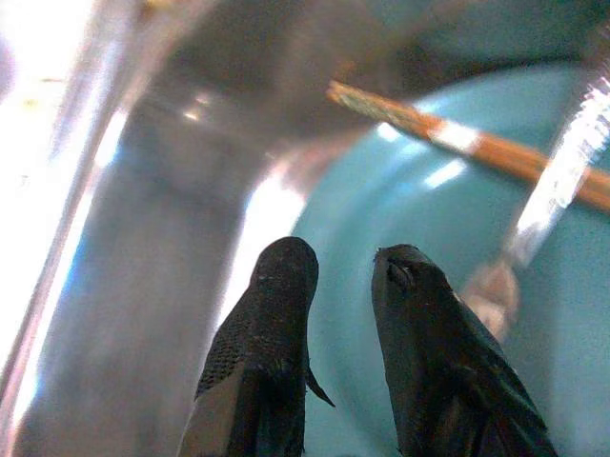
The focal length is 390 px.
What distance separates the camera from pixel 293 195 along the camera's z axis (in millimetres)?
323

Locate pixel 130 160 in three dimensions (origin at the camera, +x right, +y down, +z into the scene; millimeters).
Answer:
(-132, -51, 286)

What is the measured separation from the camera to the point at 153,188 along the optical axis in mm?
298

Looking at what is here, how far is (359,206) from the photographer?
21.6cm

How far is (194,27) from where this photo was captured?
0.245 m

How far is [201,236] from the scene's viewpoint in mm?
324

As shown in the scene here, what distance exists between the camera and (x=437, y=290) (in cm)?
7.4

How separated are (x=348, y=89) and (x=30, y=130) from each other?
0.278m

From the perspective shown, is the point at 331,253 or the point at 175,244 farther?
the point at 175,244

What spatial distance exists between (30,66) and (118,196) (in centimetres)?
16.0

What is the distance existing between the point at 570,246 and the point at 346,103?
6.99 inches

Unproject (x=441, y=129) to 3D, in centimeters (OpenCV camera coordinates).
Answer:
(7.2, -5.4, 20.9)

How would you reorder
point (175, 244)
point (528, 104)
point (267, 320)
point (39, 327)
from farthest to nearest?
point (175, 244), point (39, 327), point (528, 104), point (267, 320)

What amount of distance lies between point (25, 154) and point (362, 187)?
0.299 meters

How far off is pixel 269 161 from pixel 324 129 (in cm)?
5.6

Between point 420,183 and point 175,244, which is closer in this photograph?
point 420,183

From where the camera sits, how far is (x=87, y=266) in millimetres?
276

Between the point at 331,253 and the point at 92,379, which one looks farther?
the point at 92,379

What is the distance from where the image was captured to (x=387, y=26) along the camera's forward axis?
0.207m

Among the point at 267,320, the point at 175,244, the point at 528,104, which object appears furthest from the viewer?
the point at 175,244

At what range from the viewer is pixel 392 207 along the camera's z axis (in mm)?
214

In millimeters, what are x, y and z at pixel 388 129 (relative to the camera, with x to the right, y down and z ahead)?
(47, -57, 225)
